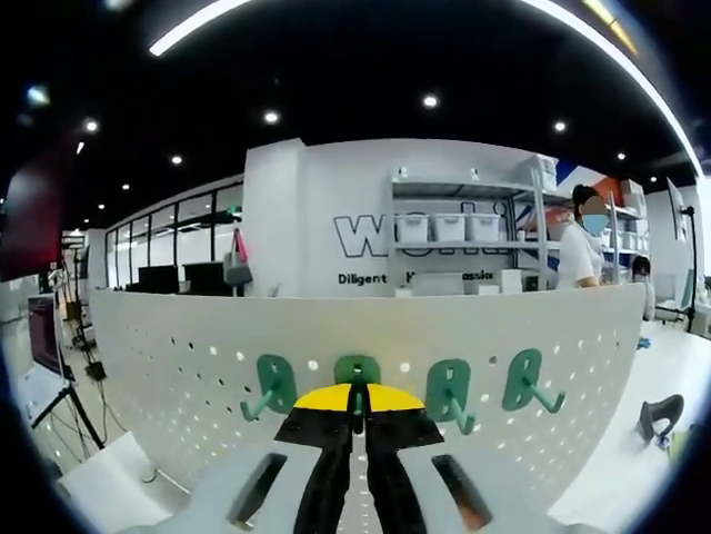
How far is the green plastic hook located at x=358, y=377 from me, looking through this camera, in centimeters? ~12.2 centimeters
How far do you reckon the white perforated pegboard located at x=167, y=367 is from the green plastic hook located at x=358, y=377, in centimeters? ~17.9 centimeters
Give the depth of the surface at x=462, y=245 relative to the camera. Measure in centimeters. ~187.2 centimeters
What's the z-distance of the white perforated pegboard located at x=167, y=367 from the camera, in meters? ~0.148 meters
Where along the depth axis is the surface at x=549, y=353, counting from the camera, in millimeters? ~107 millimeters
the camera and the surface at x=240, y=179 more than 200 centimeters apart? Yes
